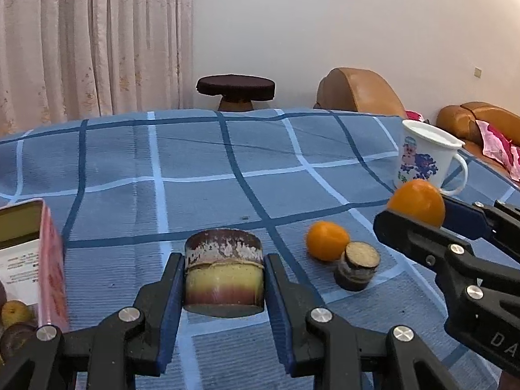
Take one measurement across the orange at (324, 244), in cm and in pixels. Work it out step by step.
Real size: about 3.6 cm
Endpoints: (316, 260), (335, 223)
Size in pixels = sqrt((335 - 316)^2 + (260 - 223)^2) = 42 px
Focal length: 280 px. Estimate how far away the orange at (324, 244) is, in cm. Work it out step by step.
Distance from the camera = focal length * real size / size in pixels = 280 * 3.6 / 42 = 24.0 cm
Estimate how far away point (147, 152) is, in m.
0.38
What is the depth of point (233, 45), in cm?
234.7
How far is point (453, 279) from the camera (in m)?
0.07
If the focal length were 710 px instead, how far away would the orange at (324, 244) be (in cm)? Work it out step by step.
Distance from the camera = focal length * real size / size in pixels = 710 * 3.6 / 42 = 60.9 cm
